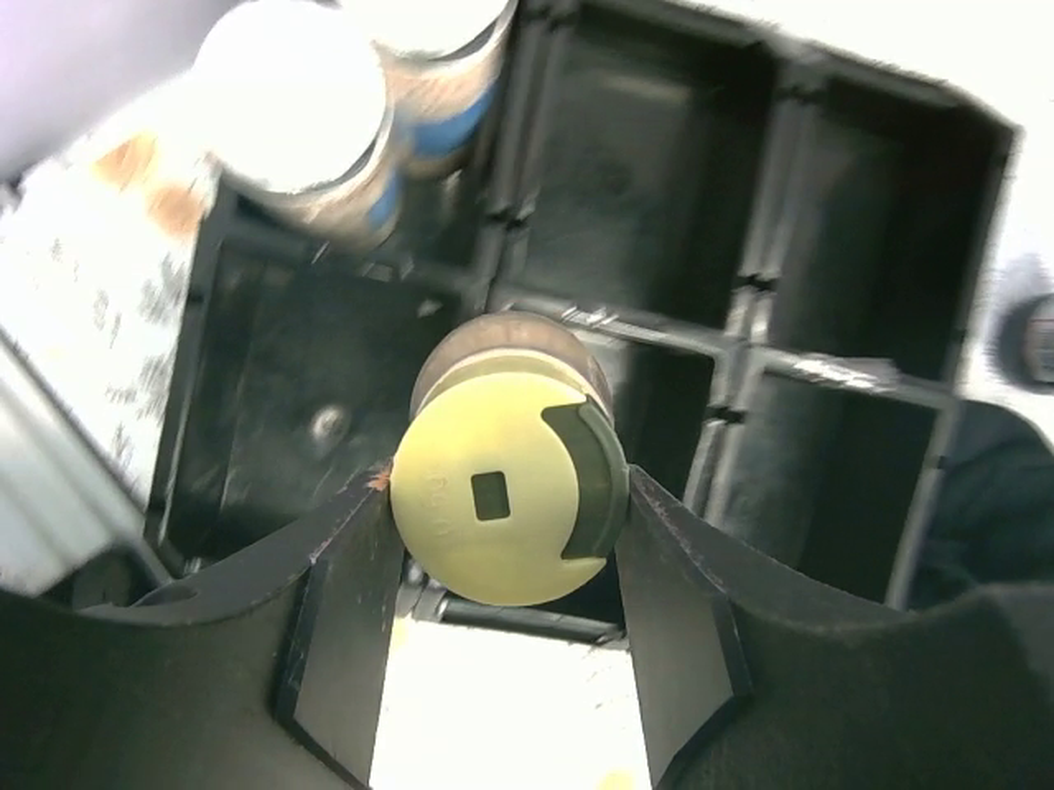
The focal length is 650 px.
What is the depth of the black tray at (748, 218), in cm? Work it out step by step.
Physical size ≈ 36.2 cm
Edges: (193, 274), (965, 311)
Size in pixels = √((965 - 193)² + (311 - 274)²) = 773 px
Depth = focal length · physical size / size in pixels = 650 · 36.2 / 773 = 30.4 cm
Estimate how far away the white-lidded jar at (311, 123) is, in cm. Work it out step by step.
Physical size ≈ 5.8 cm
Edges: (204, 142), (393, 110)
Size in pixels = √((393 - 204)² + (142 - 110)²) = 192 px
Depth = focal length · physical size / size in pixels = 650 · 5.8 / 192 = 19.6 cm
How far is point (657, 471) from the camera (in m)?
0.338
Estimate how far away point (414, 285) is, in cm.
27.4
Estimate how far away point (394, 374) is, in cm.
35.3
